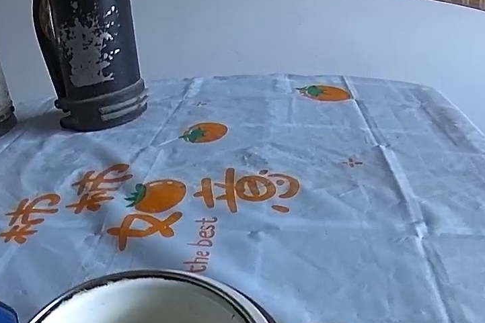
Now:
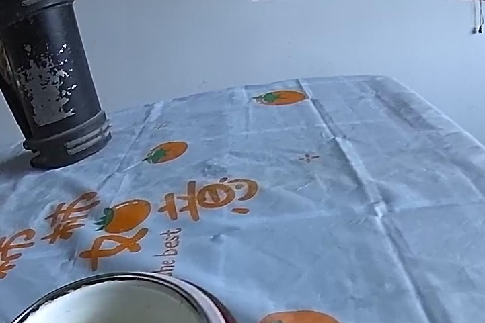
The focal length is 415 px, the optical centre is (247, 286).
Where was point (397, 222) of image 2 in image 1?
[436, 246]
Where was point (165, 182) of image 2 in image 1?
[202, 165]
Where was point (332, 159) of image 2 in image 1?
[376, 168]
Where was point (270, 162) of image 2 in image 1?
[313, 161]
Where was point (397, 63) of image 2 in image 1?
[436, 71]
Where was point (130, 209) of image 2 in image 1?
[164, 189]
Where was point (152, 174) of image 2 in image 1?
[188, 154]
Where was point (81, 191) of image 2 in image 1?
[112, 161]
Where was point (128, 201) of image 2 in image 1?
[162, 179]
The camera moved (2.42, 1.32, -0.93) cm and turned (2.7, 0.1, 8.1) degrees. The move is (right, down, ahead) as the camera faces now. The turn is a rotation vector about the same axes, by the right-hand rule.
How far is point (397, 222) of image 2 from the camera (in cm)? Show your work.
Match in image 1: (436, 246)
Lens distortion: too large to triangulate
Depth by eye ≈ 30.8 cm
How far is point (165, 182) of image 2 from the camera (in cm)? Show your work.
Match in image 1: (202, 165)
Lens distortion: too large to triangulate
Depth by eye ≈ 41.6 cm
